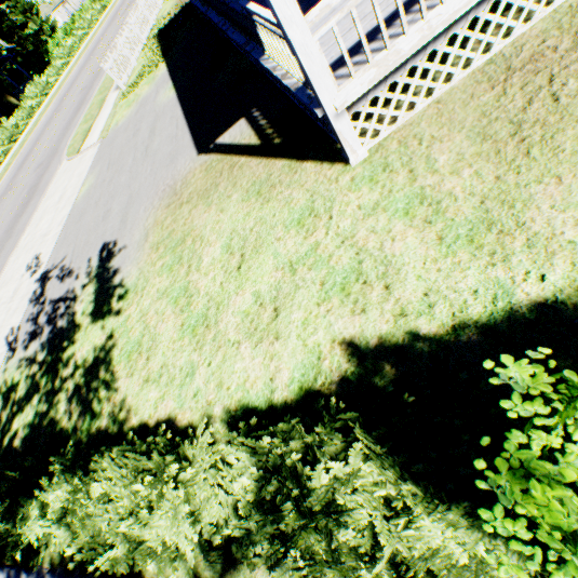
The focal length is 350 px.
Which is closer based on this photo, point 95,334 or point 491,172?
point 491,172

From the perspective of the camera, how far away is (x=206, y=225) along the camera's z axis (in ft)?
21.9

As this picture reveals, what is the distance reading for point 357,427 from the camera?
277cm

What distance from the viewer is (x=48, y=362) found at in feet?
24.0

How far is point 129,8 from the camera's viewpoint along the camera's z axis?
101 feet

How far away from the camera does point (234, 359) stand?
472cm

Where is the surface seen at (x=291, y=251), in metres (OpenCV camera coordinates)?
(0.02, -0.57, 5.17)

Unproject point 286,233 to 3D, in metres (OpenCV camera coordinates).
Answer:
(-0.04, -0.86, 5.40)

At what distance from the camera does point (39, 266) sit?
10426 millimetres

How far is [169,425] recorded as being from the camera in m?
4.75

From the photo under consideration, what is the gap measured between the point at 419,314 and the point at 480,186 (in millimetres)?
1723

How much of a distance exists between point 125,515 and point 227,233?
432 cm

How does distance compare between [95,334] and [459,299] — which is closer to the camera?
[459,299]

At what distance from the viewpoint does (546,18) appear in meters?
4.82

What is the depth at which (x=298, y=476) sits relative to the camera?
9.61 ft

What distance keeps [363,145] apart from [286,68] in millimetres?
1931

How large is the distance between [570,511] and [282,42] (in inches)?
221

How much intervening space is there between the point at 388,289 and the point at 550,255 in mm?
1517

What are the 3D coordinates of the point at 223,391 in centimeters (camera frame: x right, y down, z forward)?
(-88, 136, 456)

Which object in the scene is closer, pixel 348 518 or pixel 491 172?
pixel 348 518

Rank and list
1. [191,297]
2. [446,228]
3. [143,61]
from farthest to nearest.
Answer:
1. [143,61]
2. [191,297]
3. [446,228]

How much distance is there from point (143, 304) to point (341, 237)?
13.3 ft

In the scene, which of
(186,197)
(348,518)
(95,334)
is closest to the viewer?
(348,518)
